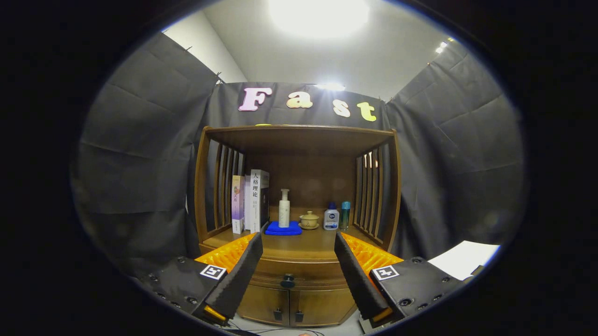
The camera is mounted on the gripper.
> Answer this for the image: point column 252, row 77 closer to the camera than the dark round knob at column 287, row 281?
no
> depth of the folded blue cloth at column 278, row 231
51.0 centimetres
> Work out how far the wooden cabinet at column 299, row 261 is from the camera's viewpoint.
32.0 centimetres
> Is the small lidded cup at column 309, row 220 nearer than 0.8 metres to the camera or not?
yes
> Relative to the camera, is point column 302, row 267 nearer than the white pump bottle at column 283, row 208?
yes
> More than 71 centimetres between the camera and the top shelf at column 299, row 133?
no
